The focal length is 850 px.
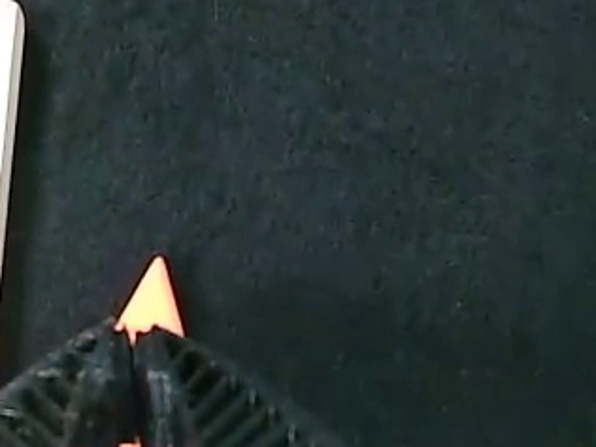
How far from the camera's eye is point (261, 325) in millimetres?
154

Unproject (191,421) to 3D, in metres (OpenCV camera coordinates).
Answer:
(-0.013, 0.025, 0.108)

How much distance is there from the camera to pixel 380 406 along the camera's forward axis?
15.5 cm

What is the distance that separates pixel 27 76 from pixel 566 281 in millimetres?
106

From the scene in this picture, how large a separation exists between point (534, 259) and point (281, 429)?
0.075 m

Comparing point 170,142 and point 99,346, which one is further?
point 170,142

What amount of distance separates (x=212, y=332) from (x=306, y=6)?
64 millimetres

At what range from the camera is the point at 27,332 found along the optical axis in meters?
0.147

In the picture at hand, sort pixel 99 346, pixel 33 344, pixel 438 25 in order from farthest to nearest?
pixel 438 25
pixel 33 344
pixel 99 346

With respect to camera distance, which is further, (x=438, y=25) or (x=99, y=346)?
(x=438, y=25)

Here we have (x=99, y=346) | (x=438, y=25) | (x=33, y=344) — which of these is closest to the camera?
(x=99, y=346)

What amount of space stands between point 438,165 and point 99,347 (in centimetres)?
7.4

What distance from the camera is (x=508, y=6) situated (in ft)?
0.557

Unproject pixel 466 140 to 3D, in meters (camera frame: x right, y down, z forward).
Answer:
(0.031, -0.015, 0.165)

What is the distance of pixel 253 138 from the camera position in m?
0.158

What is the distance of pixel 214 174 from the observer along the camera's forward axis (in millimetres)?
156

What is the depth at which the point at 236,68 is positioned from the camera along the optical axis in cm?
15.9

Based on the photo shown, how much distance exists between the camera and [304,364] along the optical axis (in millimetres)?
154

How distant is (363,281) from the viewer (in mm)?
158

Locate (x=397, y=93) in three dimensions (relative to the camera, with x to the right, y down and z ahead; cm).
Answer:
(1.8, -2.4, 16.4)
